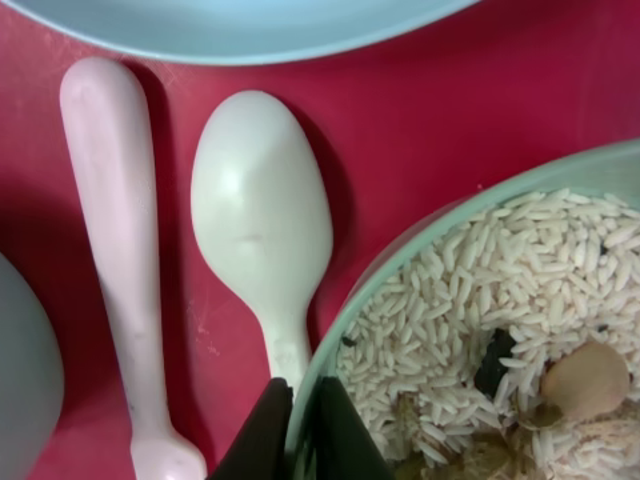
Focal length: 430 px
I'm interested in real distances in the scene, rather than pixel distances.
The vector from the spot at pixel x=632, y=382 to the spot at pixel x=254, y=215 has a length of 8.9cm.
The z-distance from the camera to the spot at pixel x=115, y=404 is 13.6cm.
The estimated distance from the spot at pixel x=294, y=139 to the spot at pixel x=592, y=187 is 6.0cm.
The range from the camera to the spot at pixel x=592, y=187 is 8.5cm.
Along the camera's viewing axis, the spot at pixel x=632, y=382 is 9.4cm out.
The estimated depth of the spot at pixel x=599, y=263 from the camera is 8.8cm.
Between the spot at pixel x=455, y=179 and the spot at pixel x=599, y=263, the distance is 3.3cm.
